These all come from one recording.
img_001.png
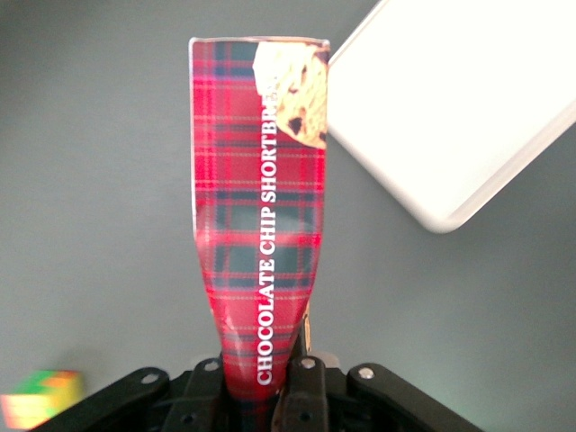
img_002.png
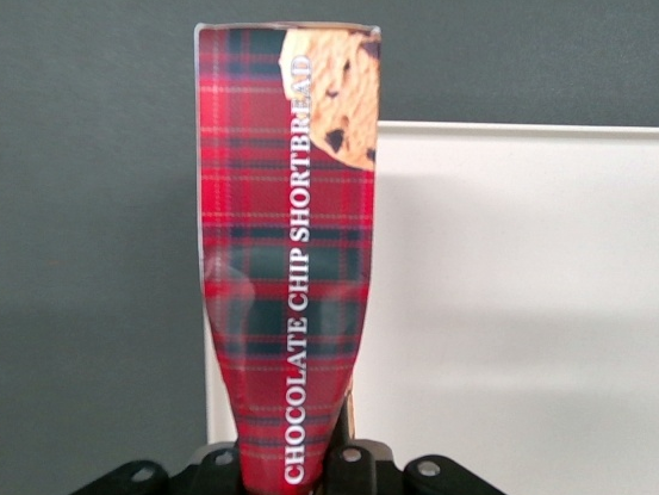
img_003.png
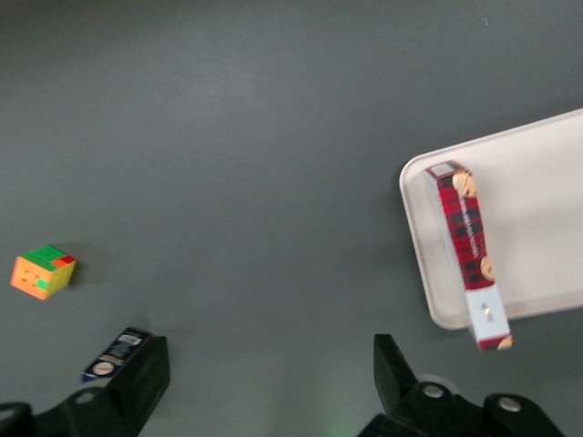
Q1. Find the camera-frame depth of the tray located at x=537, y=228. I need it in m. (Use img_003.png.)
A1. 0.465 metres.

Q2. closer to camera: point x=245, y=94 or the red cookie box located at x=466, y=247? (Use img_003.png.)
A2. The red cookie box located at x=466, y=247.

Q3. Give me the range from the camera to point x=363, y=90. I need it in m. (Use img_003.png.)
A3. 0.452 metres.

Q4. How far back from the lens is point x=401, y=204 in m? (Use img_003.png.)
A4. 0.483 metres.

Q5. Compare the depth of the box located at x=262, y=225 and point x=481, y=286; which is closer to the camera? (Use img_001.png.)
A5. The box located at x=262, y=225.

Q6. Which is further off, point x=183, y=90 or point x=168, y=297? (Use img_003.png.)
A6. Point x=168, y=297.

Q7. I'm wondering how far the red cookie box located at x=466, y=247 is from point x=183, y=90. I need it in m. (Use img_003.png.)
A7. 0.414 metres.

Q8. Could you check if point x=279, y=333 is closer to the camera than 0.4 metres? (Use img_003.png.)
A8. No.

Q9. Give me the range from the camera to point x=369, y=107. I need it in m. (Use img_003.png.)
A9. 0.457 metres.

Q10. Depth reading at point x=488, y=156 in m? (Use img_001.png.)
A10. 0.439 metres.

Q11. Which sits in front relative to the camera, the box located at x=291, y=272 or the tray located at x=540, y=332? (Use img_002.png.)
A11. The box.

